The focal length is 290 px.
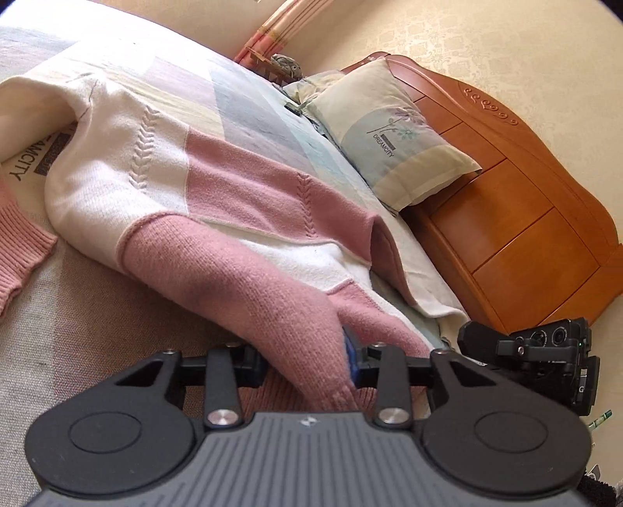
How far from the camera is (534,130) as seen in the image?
85.7cm

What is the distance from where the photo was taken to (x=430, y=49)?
49.90 inches

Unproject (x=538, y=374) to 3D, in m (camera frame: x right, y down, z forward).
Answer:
(0.130, 0.063, 0.117)

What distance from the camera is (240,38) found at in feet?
5.859

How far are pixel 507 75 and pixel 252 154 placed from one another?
140.7 cm

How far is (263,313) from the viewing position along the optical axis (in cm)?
10.4

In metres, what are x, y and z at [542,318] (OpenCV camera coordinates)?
(0.691, 0.160, 0.643)

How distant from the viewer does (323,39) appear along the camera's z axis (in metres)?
1.958

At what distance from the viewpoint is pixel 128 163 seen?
225 millimetres

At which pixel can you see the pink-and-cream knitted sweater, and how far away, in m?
(218, 218), 0.278 m

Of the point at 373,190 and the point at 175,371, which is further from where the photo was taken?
the point at 373,190

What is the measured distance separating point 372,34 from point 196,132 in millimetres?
2077

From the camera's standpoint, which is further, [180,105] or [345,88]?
[345,88]

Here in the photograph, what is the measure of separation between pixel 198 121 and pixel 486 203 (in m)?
0.898

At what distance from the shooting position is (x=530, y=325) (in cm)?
66.1

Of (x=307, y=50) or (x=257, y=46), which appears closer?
(x=257, y=46)

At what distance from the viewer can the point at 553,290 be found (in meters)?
0.641

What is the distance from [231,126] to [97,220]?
0.406 metres
